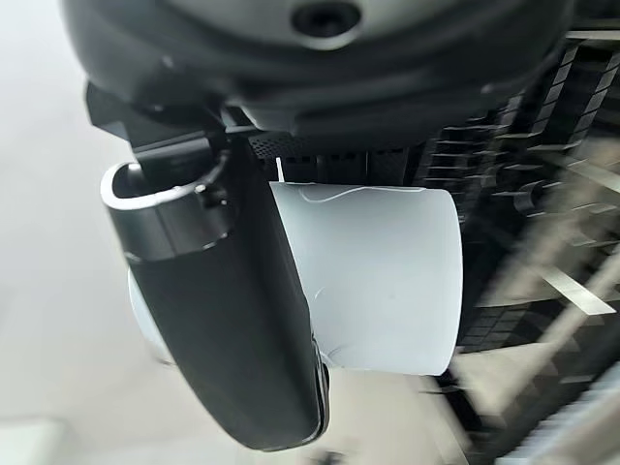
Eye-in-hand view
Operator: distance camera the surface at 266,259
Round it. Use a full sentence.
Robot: Relative to the camera, the surface at 266,259 sits at a depth of 6 cm.
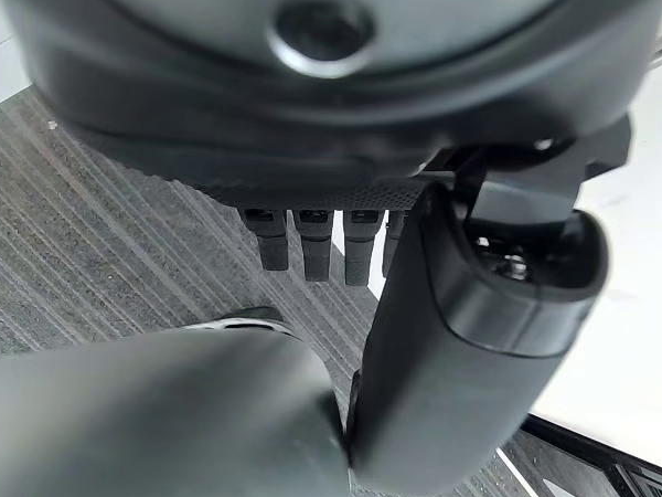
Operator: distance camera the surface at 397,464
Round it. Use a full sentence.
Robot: Relative to the camera, the surface at 397,464 sits at a depth of 8 cm.
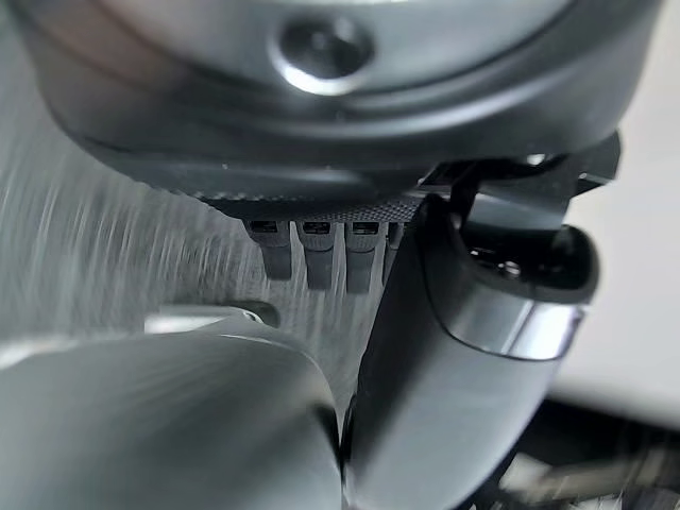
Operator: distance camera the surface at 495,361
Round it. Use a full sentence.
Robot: Relative to the camera, the surface at 495,361 sits at a depth of 6 cm.
